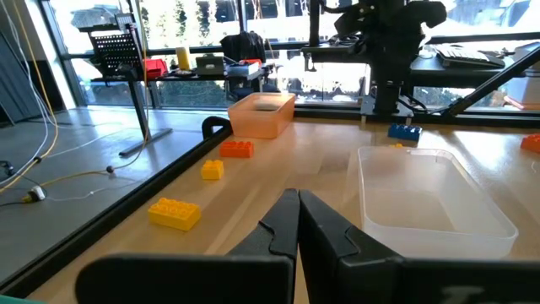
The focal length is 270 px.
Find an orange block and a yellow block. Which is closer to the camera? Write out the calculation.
Orange block: pixel (234, 149), depth ≈ 56.4 cm
Yellow block: pixel (173, 214), depth ≈ 36.3 cm
Comparison: 36.3 < 56.4
Answer: yellow block
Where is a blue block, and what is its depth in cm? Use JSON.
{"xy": [400, 131], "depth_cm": 61.1}
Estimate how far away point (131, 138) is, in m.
2.918
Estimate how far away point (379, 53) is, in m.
0.486
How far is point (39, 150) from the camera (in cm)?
283.3
